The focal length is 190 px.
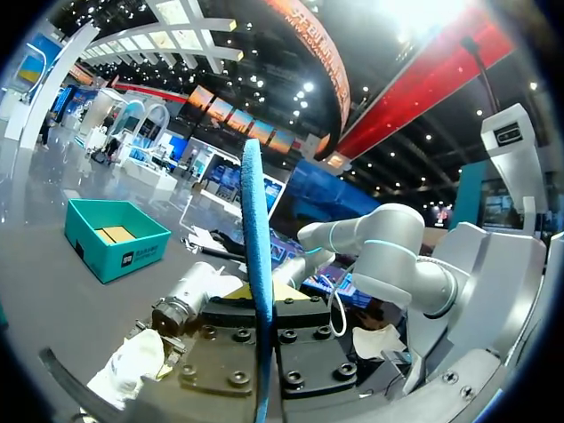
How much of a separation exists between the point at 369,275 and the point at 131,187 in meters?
4.346

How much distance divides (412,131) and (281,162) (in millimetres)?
4612

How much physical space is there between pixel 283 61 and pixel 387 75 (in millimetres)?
2646

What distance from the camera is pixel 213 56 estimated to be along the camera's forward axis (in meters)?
3.693

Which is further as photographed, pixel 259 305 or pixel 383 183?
pixel 383 183

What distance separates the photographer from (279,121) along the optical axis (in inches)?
256.97

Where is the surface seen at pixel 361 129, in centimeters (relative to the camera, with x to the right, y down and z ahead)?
(236.5, -241.7, 483.4)

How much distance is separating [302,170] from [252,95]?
519.3cm

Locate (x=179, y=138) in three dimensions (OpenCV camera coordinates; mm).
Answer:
(-3602, -2605, 5583)

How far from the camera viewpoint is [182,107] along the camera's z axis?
5589 mm

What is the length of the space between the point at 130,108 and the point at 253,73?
3786 mm

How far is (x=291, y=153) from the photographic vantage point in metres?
6.764

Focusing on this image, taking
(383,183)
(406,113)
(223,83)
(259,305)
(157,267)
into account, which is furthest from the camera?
(383,183)

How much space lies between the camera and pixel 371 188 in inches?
271.39

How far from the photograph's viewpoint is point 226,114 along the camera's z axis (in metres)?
6.163

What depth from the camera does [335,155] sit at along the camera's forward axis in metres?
6.767

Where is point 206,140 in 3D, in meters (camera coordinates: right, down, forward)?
(-2.698, -2.566, 6.097)

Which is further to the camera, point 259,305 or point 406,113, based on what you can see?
point 406,113

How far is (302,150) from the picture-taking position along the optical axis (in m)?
6.801

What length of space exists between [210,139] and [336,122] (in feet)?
14.343

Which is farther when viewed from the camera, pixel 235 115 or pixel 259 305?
pixel 235 115

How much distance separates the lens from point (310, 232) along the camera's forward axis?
658 millimetres

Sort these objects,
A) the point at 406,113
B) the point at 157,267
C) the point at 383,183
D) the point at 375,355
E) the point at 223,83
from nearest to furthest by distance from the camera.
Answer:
the point at 157,267
the point at 375,355
the point at 406,113
the point at 223,83
the point at 383,183
